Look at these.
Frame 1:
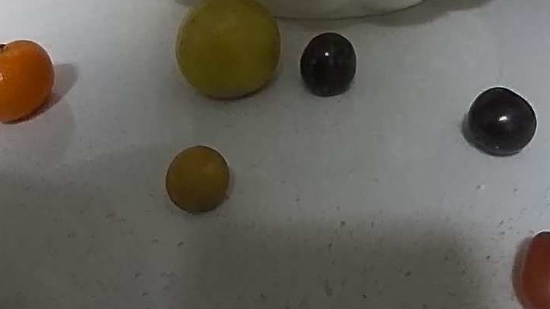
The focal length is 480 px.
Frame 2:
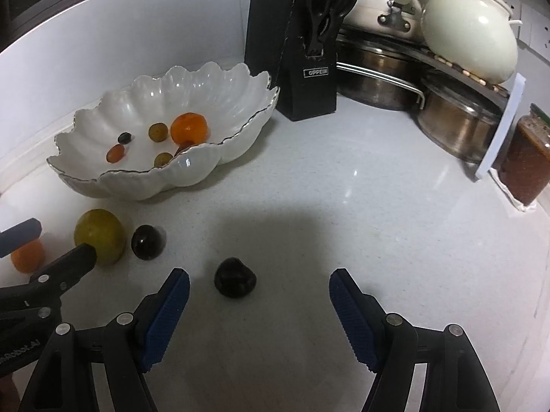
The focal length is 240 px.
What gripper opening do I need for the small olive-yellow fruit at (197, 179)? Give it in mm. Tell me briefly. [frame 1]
The small olive-yellow fruit at (197, 179): about 24 mm.
